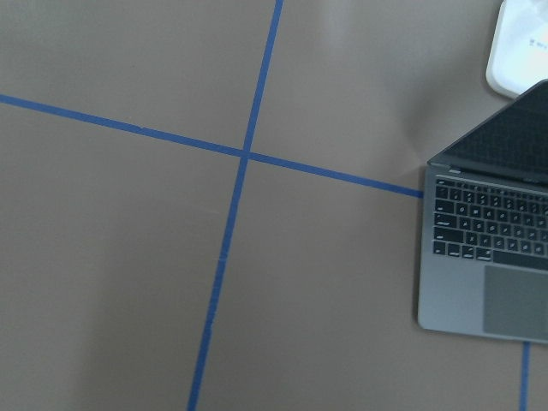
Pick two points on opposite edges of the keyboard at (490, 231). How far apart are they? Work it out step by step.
Real size ~ 10.0 cm
Edge pixels: (487, 260), (496, 188)
Size in the image = sqrt((496 - 487)**2 + (260 - 188)**2) = 73 px
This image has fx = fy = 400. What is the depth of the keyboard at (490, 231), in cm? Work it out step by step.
Depth = focal length * real size / size in the image = 400 * 10.0 / 73 = 54.8 cm
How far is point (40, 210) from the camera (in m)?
0.47
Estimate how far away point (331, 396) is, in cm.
47.2
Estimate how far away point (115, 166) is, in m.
0.49
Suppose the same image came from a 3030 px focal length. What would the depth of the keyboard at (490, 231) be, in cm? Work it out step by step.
Depth = focal length * real size / size in the image = 3030 * 10.0 / 73 = 415.1 cm
